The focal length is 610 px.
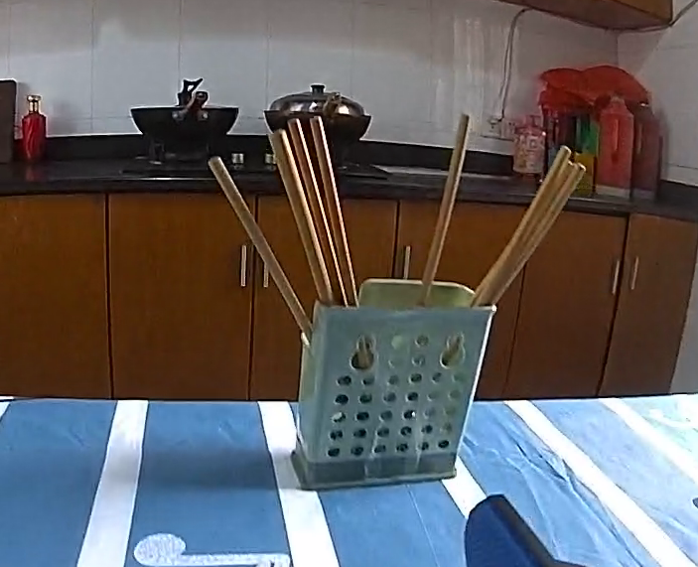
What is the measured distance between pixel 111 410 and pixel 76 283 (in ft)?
3.453

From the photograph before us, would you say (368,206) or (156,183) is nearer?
(156,183)

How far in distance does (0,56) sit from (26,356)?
1077mm

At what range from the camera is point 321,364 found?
1.324 feet

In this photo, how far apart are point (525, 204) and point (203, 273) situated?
3.008ft

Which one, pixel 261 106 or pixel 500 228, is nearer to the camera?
pixel 500 228

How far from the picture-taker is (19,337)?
1426mm

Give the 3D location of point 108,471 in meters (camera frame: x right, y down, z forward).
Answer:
(-0.176, 0.139, 0.412)

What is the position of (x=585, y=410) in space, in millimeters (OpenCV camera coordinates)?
(262, 130, 622)

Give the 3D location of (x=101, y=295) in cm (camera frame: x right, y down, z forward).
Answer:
(-62.4, 2.5, 146.0)

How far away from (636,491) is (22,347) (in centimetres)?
147.4

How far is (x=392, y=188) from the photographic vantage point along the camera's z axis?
1.590 metres

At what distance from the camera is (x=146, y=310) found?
150.0 cm

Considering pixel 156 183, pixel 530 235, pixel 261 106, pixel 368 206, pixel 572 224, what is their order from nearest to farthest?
pixel 530 235 < pixel 156 183 < pixel 368 206 < pixel 572 224 < pixel 261 106

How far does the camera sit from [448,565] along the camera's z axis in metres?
0.356

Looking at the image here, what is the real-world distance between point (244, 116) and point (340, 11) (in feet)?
1.675

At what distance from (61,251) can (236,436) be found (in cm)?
112.9

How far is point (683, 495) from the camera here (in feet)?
1.514

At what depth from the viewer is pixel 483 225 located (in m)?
1.677

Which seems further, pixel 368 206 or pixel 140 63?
pixel 140 63

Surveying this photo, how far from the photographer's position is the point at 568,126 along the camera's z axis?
214.9 cm

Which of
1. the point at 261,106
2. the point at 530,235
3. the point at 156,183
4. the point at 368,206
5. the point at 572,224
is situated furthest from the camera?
the point at 261,106

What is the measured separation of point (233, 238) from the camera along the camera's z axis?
151.4 centimetres
